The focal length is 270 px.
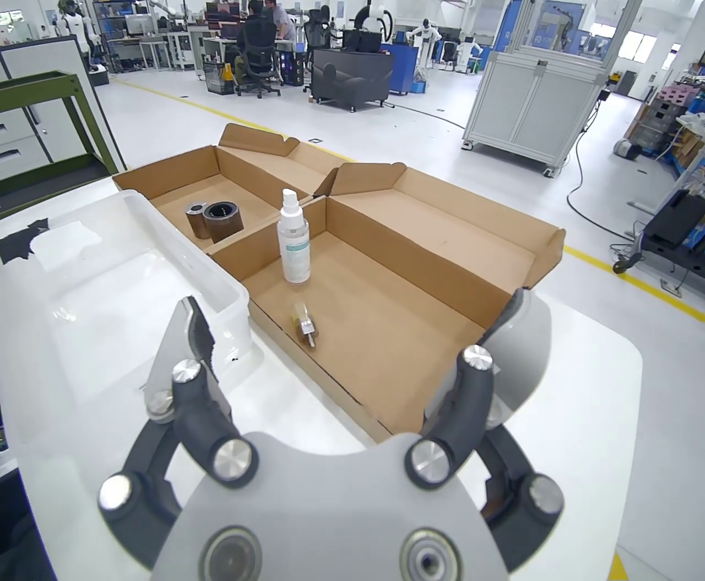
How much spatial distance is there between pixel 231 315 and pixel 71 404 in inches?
8.33

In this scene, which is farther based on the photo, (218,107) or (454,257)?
(218,107)

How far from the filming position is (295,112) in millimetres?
2884

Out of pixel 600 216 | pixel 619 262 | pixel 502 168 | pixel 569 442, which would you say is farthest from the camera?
pixel 502 168

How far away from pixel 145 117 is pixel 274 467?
365.1cm

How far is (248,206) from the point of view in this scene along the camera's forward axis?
517mm

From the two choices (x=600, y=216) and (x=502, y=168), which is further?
(x=502, y=168)

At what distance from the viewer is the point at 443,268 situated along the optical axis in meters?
0.347

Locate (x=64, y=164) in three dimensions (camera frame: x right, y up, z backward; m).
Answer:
(-1.108, 0.445, -0.962)

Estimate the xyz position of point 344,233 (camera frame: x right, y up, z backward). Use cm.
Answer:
(-0.1, 7.4, -44.9)

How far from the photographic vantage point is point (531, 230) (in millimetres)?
442

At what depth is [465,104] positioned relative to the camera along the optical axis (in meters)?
3.613

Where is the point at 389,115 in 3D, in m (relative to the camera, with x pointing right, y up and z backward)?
(0.515, 1.872, -3.002)

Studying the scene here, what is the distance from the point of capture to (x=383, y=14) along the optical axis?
99.44 inches

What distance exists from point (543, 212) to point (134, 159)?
2.932 metres

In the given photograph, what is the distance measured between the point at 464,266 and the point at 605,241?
184.4cm

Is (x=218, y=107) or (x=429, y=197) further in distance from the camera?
(x=218, y=107)

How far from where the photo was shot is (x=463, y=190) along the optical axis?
19.85 inches

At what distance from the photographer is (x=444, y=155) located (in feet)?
7.371

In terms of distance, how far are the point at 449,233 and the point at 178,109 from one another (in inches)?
140.97

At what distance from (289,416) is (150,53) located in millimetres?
6502

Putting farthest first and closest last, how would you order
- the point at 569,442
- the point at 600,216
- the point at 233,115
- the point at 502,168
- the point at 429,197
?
the point at 233,115, the point at 502,168, the point at 600,216, the point at 429,197, the point at 569,442

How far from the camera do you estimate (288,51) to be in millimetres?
3465
